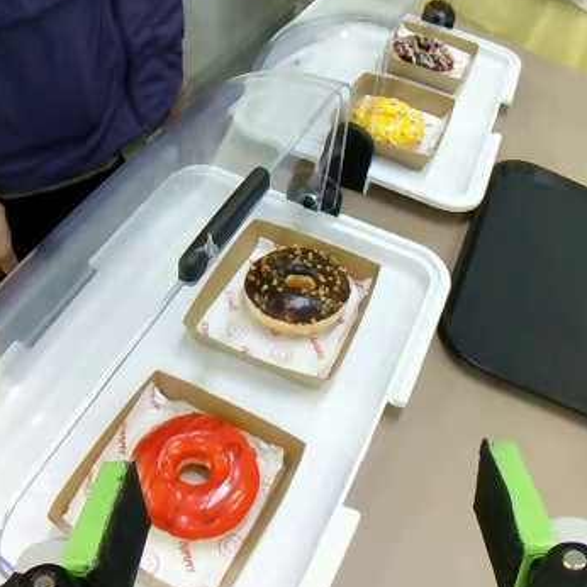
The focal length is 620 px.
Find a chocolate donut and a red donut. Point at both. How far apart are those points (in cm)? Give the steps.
Chocolate donut: pixel (294, 287), depth ≈ 53.5 cm
Red donut: pixel (207, 509), depth ≈ 38.7 cm
Offset across the image ≈ 15.9 cm
Depth offset = 53.5 − 38.7 = 14.8 cm
Distance = √(offset across the image² + depth offset²) = √(15.9² + 14.8²) = 21.7 cm
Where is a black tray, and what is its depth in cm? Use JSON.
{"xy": [562, 306], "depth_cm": 58.6}
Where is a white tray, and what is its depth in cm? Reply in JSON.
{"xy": [453, 182], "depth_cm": 69.2}
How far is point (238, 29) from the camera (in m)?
2.065
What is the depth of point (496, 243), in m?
0.636
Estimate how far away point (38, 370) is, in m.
0.482
